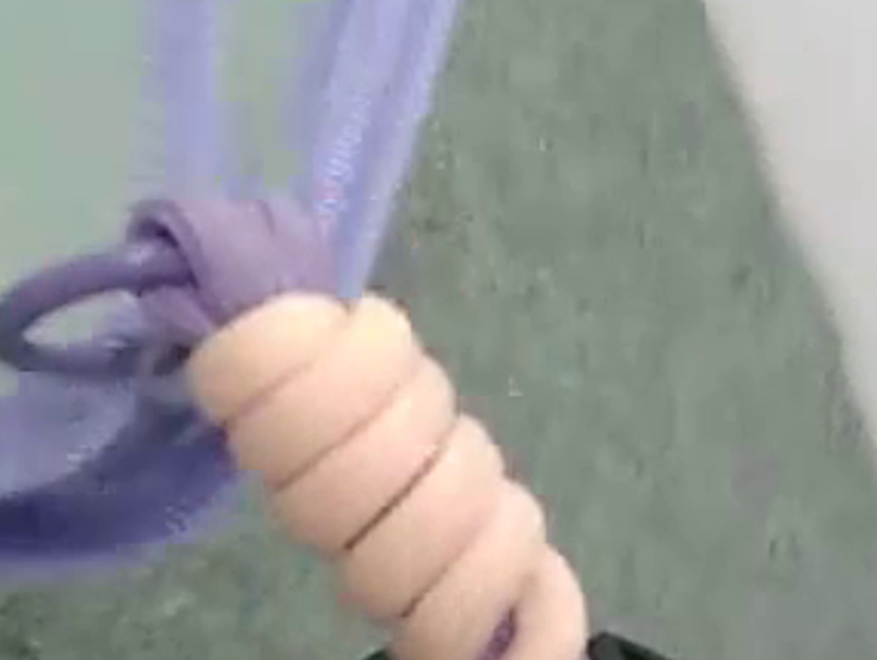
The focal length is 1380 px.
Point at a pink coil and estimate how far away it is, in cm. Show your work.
Pixel: (323, 391)
Endpoints: (382, 620), (542, 511)
Apparent size = √((542 - 382)² + (620 - 511)²) = 194 px
Physical size ≈ 1.4 cm
Distance from the camera = focal length · physical size / apparent size = 1380 · 1.4 / 194 = 10.0 cm
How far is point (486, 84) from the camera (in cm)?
45.2
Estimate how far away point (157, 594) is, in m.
0.344
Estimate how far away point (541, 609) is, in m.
0.103
